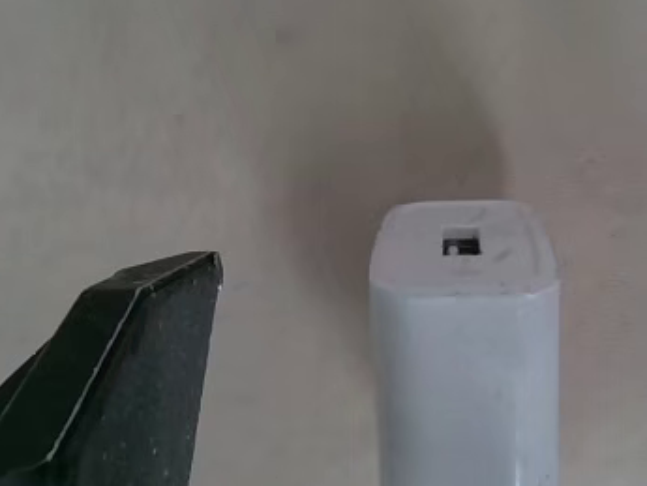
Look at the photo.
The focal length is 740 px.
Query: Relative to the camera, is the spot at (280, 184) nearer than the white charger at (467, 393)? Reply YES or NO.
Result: NO
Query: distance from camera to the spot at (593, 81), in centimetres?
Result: I'd estimate 11.3 centimetres.
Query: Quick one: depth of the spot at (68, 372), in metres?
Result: Looks like 0.069 metres.
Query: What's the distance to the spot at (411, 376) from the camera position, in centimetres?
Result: It's roughly 9.0 centimetres from the lens.
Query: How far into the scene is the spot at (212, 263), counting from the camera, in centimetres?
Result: Somewhere near 10.5 centimetres.
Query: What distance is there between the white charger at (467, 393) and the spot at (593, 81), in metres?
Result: Around 0.056 metres, point to point.
